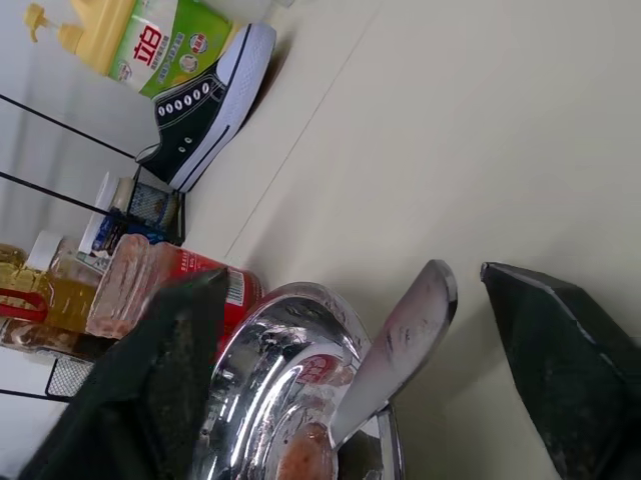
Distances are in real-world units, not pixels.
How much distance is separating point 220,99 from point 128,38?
0.170 m

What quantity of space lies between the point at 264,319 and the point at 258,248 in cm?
10.2

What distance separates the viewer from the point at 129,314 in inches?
7.60

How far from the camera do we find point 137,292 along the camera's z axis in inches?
7.64

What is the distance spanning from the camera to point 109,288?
191mm

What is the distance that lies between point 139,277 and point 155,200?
38.2 cm

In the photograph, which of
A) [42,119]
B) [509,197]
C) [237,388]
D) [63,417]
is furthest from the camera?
[42,119]

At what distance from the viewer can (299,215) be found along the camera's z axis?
236mm

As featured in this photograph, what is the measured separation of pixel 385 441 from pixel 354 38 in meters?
0.265

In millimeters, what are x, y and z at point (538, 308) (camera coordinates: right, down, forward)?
(43, 13, 75)

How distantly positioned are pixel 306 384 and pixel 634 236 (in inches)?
4.74

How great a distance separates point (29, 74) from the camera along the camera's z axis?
1.826ft

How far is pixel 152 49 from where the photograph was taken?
19.15 inches

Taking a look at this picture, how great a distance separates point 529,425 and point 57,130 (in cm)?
70.8

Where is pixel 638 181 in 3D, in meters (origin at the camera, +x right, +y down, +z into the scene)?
(0.073, -0.013, 0.089)

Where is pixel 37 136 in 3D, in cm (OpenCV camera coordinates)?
(-42.1, -15.9, 59.9)

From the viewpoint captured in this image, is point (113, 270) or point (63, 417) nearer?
point (63, 417)

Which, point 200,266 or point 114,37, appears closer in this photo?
point 200,266

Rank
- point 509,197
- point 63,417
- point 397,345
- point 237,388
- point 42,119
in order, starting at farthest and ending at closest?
point 42,119 → point 237,388 → point 509,197 → point 397,345 → point 63,417

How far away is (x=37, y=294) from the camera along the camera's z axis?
52.9 centimetres

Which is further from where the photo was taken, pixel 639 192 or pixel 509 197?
pixel 509 197

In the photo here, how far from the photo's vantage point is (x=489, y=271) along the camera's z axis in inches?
3.81

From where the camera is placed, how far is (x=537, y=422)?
0.248ft
